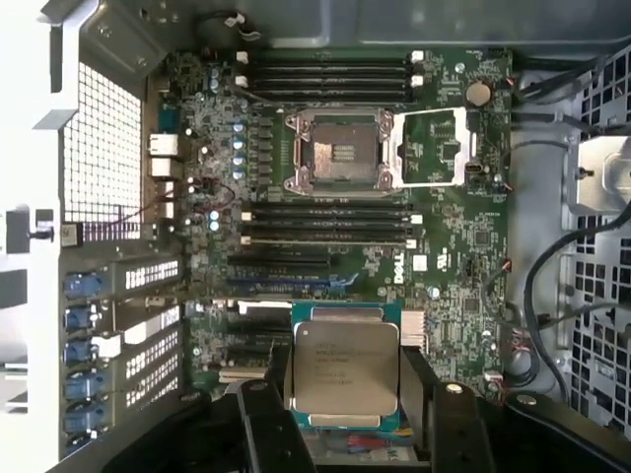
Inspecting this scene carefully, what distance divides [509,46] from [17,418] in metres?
0.583

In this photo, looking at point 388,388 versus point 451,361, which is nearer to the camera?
point 388,388

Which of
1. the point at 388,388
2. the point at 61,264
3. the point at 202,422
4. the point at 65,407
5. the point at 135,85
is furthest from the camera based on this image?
the point at 135,85

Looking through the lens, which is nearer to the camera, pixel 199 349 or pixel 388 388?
pixel 388 388

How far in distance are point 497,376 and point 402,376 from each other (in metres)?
0.229

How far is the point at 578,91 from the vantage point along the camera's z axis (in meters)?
0.342

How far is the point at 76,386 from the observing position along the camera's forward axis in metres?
0.230

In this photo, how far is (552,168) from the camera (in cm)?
34.7

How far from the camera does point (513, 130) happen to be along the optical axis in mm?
347

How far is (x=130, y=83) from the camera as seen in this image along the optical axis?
29.1cm

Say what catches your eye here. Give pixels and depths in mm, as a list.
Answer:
- cpu (344, 368): 158 mm

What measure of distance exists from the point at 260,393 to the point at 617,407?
0.308 m

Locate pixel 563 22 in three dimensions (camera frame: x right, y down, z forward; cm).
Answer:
(18.9, -16.8, 29.5)

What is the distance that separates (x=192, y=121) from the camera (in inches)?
13.58

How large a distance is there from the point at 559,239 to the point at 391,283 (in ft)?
0.480

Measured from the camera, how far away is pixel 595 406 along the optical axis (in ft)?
1.017

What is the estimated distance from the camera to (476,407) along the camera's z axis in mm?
99

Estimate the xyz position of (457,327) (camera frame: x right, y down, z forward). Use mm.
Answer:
(124, 76, 341)
